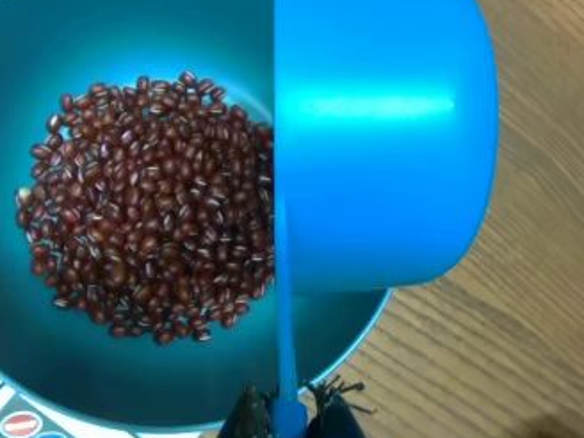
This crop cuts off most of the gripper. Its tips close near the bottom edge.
fingers to the round deep bright blue bowl at pixel [129, 9] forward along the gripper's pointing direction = 16.8 cm
the round deep bright blue bowl at pixel [129, 9] sideways correction = 7.2 cm to the left
Vertical end effector aim correction toward the round deep bright blue bowl at pixel [129, 9] (wrist cam) = Up
